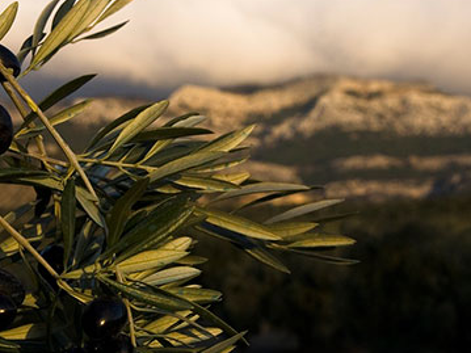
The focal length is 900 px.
Could you estimate how far the narrow green leaf at 148,297 is from the camera?
I'd say 0.344 m.
